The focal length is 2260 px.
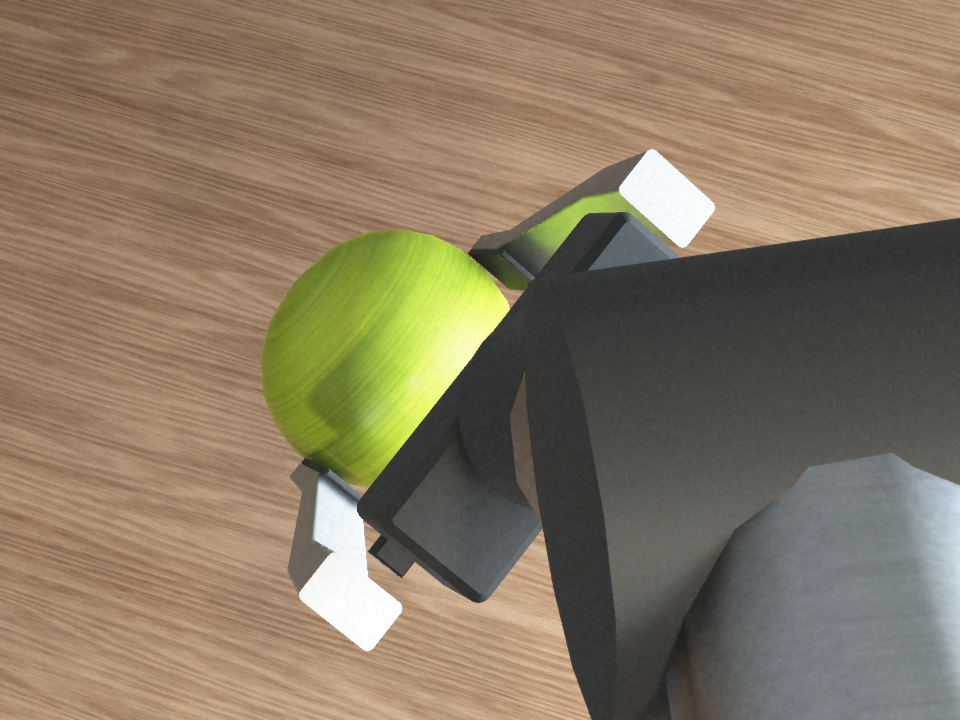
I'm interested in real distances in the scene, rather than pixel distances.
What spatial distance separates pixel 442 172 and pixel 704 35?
0.493 feet

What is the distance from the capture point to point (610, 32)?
1.06 meters

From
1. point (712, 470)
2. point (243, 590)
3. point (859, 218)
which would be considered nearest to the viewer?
point (712, 470)

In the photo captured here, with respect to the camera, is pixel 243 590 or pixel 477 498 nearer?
pixel 477 498

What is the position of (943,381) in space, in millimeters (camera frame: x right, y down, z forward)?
(66, 3, 321)

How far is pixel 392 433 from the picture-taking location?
56.6 centimetres

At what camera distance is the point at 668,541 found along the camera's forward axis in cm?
31.5

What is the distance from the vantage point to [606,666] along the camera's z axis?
332mm

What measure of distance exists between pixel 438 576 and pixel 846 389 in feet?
0.57

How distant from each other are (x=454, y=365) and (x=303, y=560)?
77 mm

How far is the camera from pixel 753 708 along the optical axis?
0.974 feet

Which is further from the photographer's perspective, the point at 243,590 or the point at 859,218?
the point at 859,218

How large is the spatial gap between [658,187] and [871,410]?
0.648 ft

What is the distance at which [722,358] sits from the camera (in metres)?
0.32

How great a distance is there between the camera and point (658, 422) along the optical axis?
1.039 feet

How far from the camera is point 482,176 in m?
1.00

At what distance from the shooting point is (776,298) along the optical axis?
32.9cm

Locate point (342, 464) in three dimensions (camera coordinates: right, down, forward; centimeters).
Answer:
(-3.5, 2.7, 57.6)

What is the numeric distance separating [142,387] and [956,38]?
16.34 inches

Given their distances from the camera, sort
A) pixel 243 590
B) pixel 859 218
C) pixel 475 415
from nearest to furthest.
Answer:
pixel 475 415 → pixel 243 590 → pixel 859 218

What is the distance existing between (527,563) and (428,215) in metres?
0.19

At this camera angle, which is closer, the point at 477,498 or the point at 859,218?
the point at 477,498

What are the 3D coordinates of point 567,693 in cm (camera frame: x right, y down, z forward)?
(3.2, 12.2, 82.6)
